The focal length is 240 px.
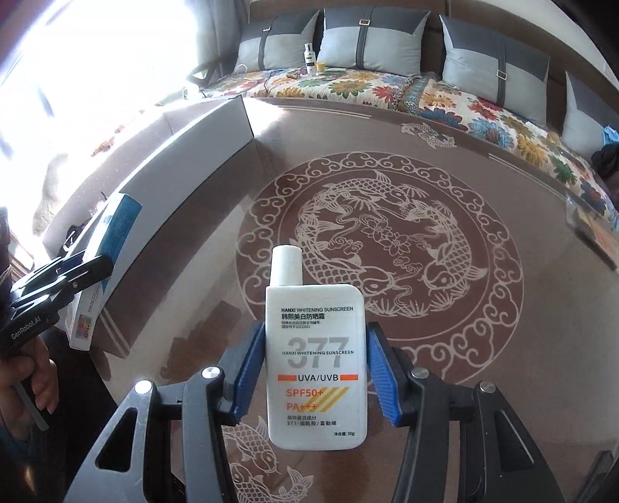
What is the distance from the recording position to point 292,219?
290 mm

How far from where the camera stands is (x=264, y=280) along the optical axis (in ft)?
0.822

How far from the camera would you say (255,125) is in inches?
17.95

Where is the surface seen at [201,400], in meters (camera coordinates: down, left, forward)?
(0.043, 0.036, 0.061)

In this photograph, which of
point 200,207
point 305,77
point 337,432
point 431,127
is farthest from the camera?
point 305,77

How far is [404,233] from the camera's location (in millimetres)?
260

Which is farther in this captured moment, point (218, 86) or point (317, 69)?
point (218, 86)

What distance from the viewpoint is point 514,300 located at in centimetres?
19.6

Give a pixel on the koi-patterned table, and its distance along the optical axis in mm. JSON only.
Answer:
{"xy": [387, 216], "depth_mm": 274}

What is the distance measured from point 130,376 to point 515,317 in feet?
1.487

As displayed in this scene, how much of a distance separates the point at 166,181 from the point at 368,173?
304mm

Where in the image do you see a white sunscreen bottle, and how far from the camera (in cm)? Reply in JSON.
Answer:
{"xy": [315, 387], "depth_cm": 10.0}

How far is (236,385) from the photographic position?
0.241 ft

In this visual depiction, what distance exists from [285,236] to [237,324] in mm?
115

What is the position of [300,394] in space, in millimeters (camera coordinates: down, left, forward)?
(59, 6, 99)

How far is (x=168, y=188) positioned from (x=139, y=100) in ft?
4.602

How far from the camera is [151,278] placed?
10.81 inches

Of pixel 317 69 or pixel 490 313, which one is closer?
pixel 490 313

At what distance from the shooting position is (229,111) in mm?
333

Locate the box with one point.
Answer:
[103, 251]
